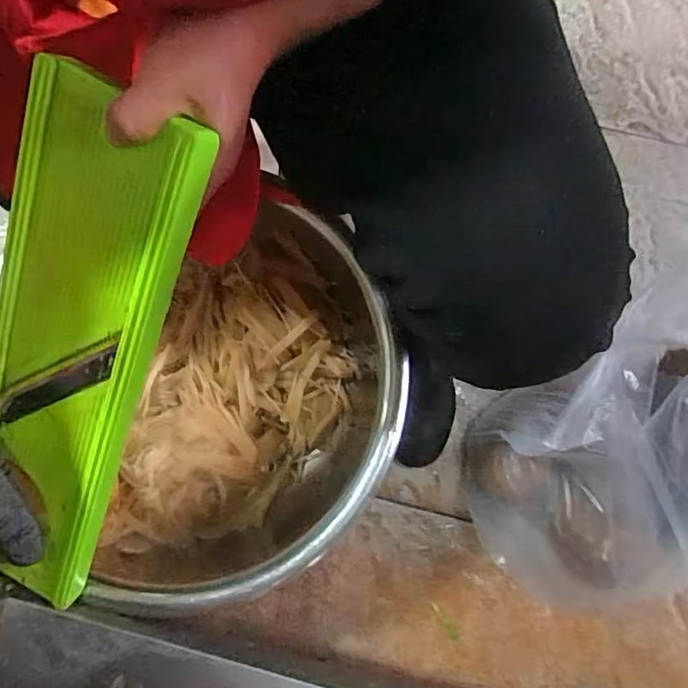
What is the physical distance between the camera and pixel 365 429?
675mm

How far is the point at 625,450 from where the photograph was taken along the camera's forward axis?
0.475m

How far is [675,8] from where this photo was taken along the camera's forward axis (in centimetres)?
93.2

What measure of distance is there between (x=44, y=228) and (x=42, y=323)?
2.79 inches

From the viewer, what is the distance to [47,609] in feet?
1.589

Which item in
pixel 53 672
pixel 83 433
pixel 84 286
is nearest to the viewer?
pixel 84 286

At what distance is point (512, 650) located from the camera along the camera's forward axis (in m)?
0.664

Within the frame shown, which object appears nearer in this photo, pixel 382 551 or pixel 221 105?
pixel 221 105

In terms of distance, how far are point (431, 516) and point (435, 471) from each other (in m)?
0.056

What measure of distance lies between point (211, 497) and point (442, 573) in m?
0.299

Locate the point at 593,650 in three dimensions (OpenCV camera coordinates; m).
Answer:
(0.290, 0.356, 0.658)

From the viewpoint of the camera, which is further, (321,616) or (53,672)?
(321,616)

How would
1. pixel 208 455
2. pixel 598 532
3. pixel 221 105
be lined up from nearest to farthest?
pixel 221 105, pixel 598 532, pixel 208 455

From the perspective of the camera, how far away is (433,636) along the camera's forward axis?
671mm

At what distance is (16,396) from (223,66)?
29.2 cm

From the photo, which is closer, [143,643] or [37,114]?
[37,114]

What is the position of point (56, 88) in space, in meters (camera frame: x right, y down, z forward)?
(-0.172, -0.153, 0.314)

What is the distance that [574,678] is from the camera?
652 mm

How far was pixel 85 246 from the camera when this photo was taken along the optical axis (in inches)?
13.66

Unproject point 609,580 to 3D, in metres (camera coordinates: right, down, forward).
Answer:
(0.256, 0.227, 0.542)

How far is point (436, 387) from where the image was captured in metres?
0.701

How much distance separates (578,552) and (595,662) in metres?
0.209

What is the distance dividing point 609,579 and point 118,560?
1.680 feet
